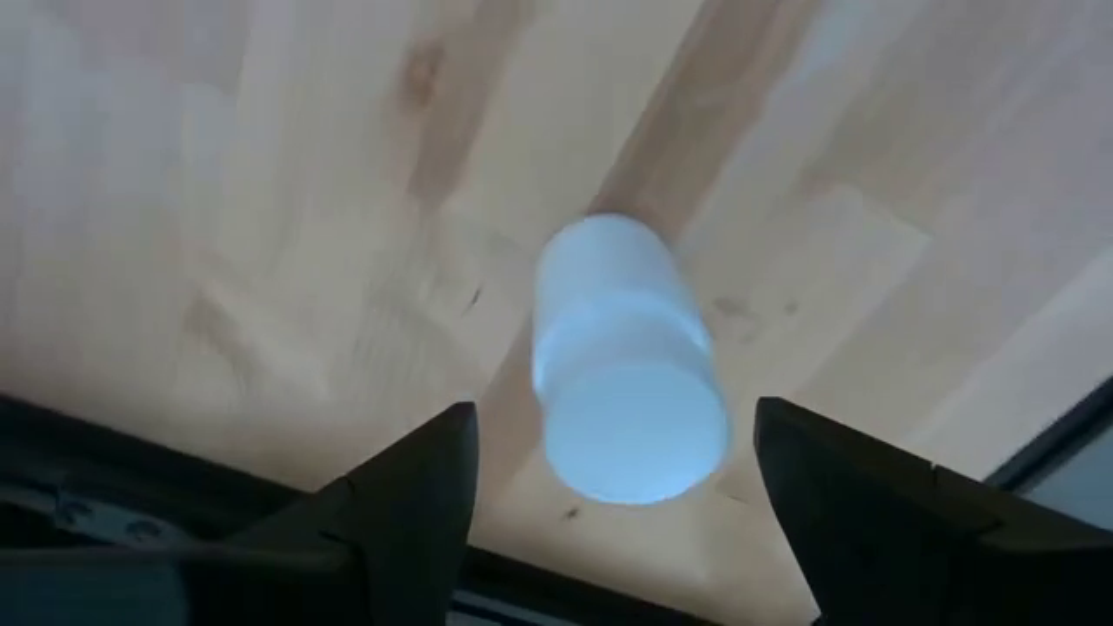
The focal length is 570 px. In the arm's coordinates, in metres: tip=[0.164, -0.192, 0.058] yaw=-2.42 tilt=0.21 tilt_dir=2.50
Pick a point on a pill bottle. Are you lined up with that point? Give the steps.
Pill bottle: at (621, 362)
Going straight down, the gripper lands at: (613, 416)
Offset right in the image: about 0.001 m
Offset up in the image: about 0.013 m
Image right, in the arm's axes = (cos(yaw), sin(yaw)) = (cos(-2.42), sin(-2.42)) = (-0.751, -0.661)
Image up, in the arm's axes = (-sin(yaw), cos(yaw)) = (0.661, -0.751)
Move = offset right * image right + offset up * image up = 0.001 * (-0.751, -0.661) + 0.013 * (0.661, -0.751) = (0.008, -0.010) m
Target = tip + move = (0.164, -0.192) + (0.008, -0.010) = (0.172, -0.202) m
Distance to move = sqrt(0.008^2 + (-0.010)^2) = 0.013 m
Lined up (within 0.02 m)? 0.013 < 0.02, so yes
